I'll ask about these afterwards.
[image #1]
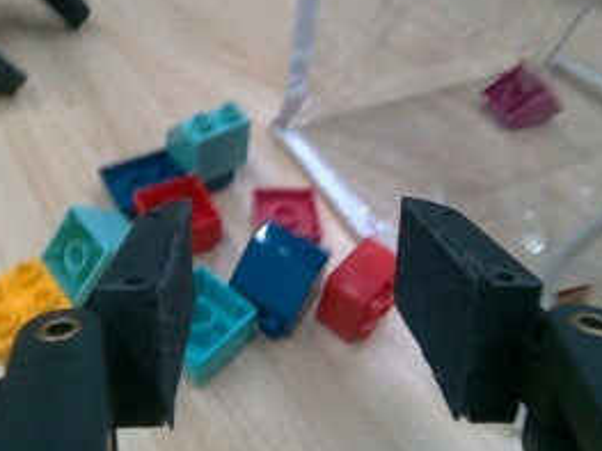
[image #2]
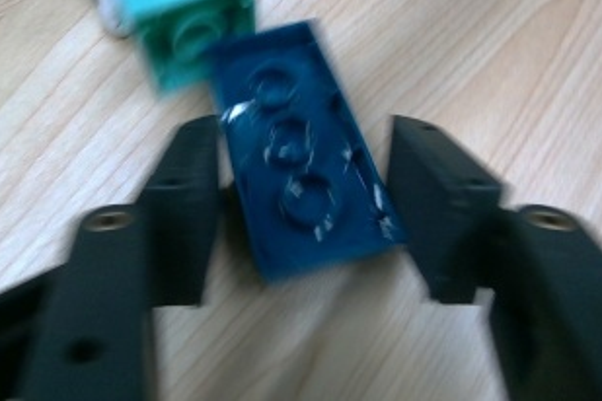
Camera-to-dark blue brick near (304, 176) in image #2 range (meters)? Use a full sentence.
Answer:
The dark blue brick near (304, 176) in image #2 sits about 0.097 meters away.
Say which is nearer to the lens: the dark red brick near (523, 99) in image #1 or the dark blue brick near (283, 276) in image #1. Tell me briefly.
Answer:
the dark blue brick
